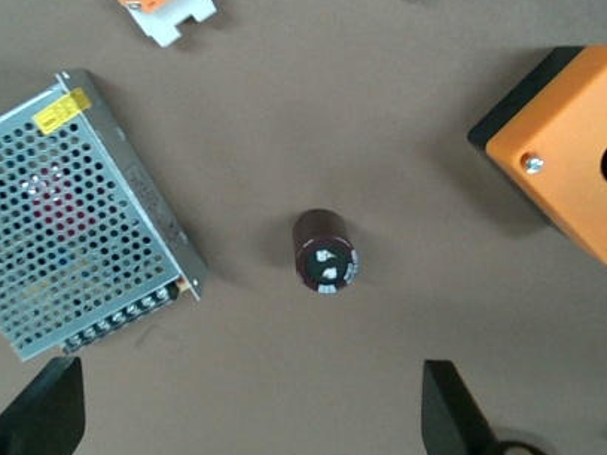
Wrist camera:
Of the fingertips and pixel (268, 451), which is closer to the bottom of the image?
Pixel (268, 451).
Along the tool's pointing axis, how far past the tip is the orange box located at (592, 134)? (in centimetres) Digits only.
8.9
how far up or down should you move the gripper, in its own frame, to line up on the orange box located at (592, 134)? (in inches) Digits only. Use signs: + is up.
+2.8
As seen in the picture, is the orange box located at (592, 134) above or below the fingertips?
Above.
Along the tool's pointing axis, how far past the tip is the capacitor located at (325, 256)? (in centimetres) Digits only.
11.3
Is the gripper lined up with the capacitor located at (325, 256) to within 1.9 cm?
Nope.
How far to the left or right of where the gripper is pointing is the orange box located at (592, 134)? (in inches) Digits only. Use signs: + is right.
+5.5
